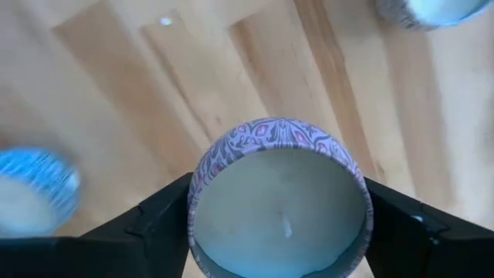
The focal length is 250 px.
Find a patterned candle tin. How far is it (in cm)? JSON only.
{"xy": [279, 208], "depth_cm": 8.8}
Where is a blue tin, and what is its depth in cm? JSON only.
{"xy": [35, 189], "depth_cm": 15.3}
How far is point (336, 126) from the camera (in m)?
0.19
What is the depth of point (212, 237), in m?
0.09
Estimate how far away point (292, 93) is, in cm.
17.5
